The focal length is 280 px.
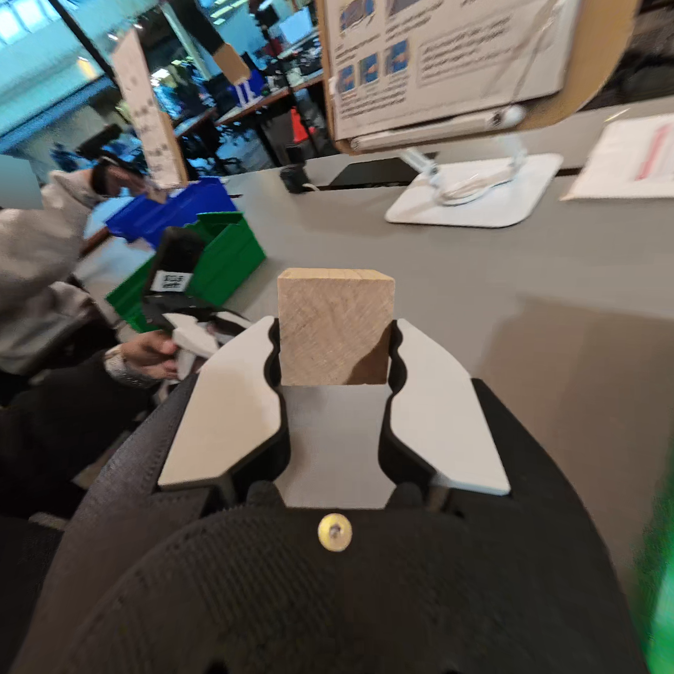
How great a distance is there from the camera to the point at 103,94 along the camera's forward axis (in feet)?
14.922

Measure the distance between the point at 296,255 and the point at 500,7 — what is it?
0.415 metres

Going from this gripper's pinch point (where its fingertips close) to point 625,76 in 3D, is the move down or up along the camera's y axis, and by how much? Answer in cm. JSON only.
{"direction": "up", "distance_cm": 130.7}

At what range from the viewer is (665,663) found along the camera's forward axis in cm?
11.4

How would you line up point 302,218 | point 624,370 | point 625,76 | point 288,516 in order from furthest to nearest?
1. point 625,76
2. point 302,218
3. point 624,370
4. point 288,516

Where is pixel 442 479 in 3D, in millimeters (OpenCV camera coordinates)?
(24, 32, 64)

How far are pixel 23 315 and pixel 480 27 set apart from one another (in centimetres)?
123.7

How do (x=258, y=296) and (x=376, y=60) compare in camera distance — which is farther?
(x=258, y=296)

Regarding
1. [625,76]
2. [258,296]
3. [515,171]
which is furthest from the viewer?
[625,76]

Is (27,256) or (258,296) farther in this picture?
(27,256)

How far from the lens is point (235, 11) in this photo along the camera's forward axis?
4674mm

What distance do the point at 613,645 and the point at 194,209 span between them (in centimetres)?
102.0

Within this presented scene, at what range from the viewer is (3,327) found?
0.814 metres

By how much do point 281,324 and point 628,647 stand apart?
120 millimetres

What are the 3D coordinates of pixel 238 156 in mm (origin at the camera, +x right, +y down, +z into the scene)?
(-1641, -2999, 4695)

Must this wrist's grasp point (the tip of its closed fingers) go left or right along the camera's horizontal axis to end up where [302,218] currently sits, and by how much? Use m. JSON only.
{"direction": "left", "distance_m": 0.081}

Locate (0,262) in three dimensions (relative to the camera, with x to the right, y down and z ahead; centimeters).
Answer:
(-81.9, -18.1, 68.8)

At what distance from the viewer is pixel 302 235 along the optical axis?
2.023 feet

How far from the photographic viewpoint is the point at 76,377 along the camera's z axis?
368 millimetres

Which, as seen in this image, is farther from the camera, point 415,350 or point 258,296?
point 258,296

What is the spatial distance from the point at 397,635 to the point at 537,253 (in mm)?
401

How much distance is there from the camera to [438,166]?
0.539 meters

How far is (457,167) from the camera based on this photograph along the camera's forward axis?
0.511 metres

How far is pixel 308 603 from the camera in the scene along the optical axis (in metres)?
0.042

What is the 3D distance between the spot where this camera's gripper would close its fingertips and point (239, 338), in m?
0.052

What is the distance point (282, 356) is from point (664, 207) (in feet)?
1.447

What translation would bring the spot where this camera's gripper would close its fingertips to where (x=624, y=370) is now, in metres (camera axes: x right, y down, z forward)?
(0.238, 0.035, 0.088)
